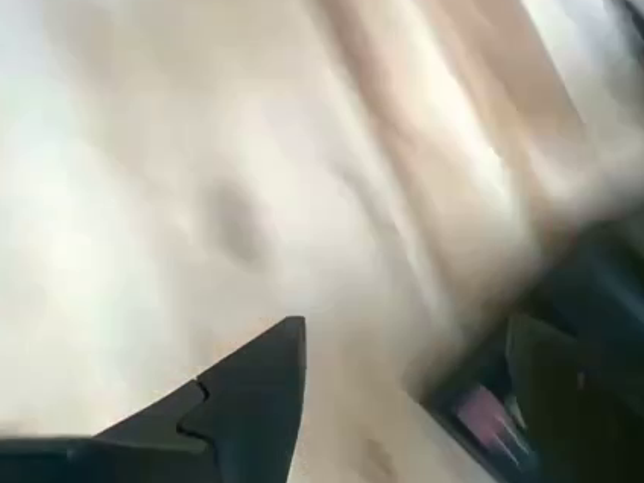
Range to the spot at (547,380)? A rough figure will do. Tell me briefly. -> Measured from the camera, the spot at (547,380) is 8 centimeters away.
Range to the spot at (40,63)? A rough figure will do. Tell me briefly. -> Measured from the camera, the spot at (40,63) is 20 centimeters away.
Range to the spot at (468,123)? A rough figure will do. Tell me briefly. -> Measured from the camera, the spot at (468,123) is 19 centimeters away.
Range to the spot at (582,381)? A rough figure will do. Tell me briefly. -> Measured from the camera, the spot at (582,381) is 7 centimeters away.
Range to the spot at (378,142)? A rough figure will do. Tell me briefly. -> Measured from the camera, the spot at (378,142) is 19 centimeters away.
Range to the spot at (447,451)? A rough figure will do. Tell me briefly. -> Measured from the camera, the spot at (447,451) is 18 centimeters away.
